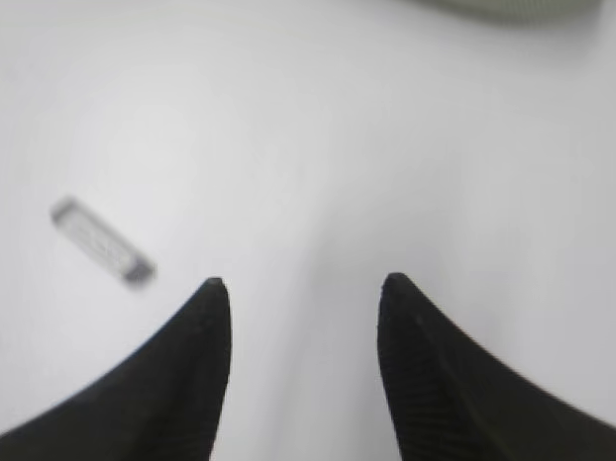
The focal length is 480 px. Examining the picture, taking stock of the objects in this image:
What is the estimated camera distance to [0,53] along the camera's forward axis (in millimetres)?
249

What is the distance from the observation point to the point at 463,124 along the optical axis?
28.3cm

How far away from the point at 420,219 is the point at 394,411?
0.597 ft

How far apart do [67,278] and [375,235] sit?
16.4cm

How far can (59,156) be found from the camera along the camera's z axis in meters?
0.25

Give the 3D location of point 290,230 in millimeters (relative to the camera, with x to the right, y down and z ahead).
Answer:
(-10, 0, 269)

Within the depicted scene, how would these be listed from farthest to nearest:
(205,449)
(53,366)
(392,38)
1. (392,38)
2. (53,366)
3. (205,449)

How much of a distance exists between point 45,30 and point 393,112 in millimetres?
191

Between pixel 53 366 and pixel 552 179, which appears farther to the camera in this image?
pixel 552 179

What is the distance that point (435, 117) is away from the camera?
281mm

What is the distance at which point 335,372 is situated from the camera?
273 mm

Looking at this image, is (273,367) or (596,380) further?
(596,380)

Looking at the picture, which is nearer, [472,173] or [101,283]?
[101,283]

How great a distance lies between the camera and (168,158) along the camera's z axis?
0.852ft

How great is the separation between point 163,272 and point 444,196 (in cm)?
16.2

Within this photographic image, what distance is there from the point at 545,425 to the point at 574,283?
0.26m

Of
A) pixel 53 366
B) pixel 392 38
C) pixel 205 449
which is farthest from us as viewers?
pixel 392 38

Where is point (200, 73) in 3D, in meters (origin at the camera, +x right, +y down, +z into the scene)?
(-0.058, -0.085, 0.263)

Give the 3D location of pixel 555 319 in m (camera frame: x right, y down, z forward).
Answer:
(0.147, 0.053, 0.292)

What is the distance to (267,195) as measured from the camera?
0.875 ft

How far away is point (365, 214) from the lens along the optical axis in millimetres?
275

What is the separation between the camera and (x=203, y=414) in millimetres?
94

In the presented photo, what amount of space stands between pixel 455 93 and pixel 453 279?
0.357 ft
